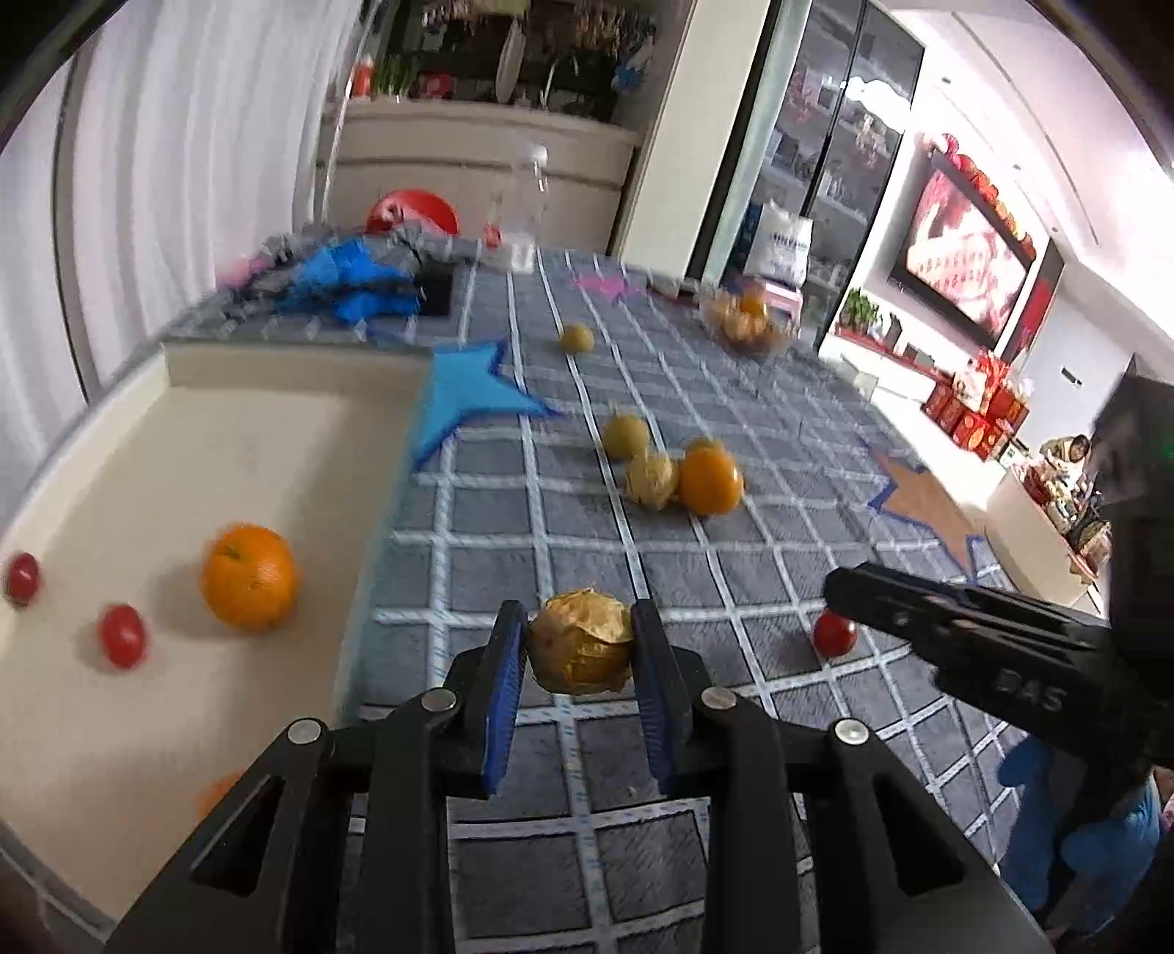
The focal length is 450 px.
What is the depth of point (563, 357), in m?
0.34
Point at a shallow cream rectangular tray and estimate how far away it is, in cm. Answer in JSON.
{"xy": [291, 439], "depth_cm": 20.5}
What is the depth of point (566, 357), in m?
0.34
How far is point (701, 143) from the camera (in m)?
1.14
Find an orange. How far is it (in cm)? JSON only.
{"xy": [250, 577], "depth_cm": 11.7}
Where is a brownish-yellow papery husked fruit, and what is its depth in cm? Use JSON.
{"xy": [580, 637], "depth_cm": 10.2}
